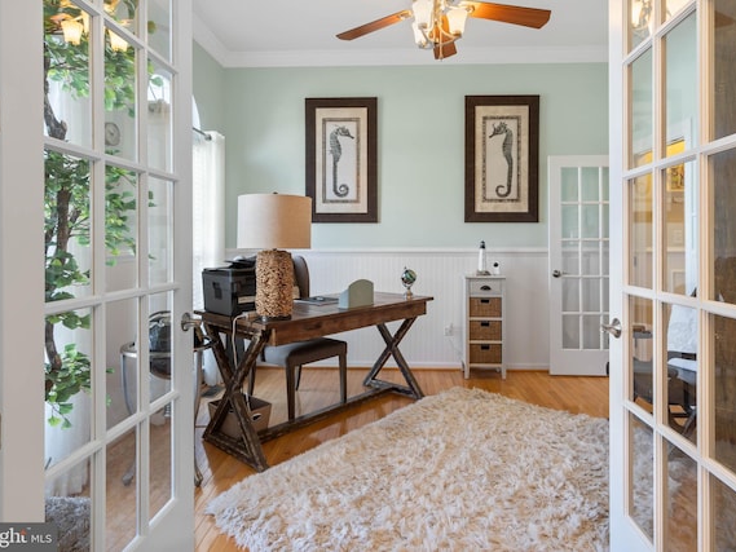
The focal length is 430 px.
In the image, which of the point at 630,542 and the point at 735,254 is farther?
the point at 630,542

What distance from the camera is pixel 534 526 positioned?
5.11ft

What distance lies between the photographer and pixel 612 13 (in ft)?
4.30

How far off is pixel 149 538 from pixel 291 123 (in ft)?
11.4

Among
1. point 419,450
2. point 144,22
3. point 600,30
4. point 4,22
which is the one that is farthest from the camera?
point 600,30

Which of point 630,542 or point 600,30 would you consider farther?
point 600,30

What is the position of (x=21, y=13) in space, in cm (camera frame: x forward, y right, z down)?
(77, -61, -46)

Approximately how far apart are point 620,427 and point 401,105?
10.9 feet

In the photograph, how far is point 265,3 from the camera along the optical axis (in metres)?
3.12

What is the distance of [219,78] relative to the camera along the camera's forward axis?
12.6ft

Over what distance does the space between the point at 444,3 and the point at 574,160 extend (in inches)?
85.3

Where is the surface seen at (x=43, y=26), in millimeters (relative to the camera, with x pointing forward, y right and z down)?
(845, -626, -483)

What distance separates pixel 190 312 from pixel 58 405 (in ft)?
1.70

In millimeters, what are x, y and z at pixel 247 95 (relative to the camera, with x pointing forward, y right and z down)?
(3956, -1101, -1665)

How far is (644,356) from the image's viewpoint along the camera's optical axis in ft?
3.74

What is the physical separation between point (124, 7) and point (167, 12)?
0.72 ft

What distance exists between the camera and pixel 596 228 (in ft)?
12.0

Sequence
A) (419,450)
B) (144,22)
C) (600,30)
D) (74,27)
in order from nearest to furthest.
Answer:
(74,27)
(144,22)
(419,450)
(600,30)

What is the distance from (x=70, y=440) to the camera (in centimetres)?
96

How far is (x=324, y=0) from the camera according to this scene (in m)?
3.06

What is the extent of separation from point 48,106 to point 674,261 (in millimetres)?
1433

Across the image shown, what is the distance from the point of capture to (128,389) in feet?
3.74

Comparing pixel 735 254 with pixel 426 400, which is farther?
pixel 426 400
